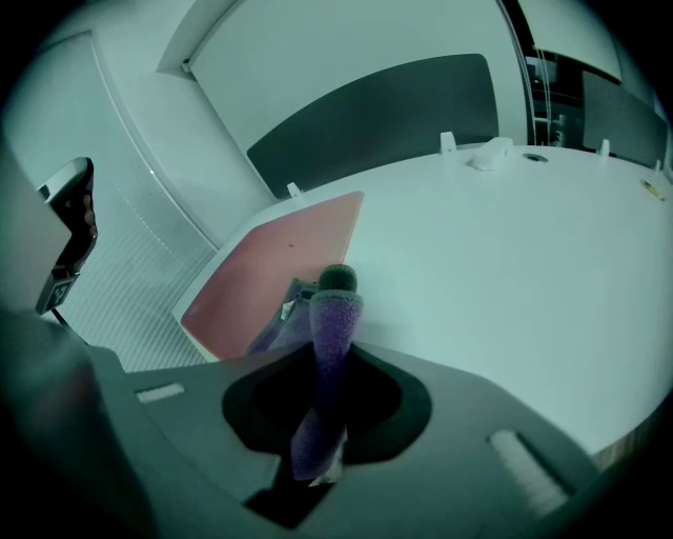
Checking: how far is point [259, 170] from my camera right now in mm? 541
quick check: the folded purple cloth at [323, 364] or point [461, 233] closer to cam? folded purple cloth at [323, 364]
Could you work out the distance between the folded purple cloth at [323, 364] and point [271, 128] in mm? 875
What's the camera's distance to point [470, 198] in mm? 192
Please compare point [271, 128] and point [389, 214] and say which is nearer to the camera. point [389, 214]
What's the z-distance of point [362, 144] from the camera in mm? 404
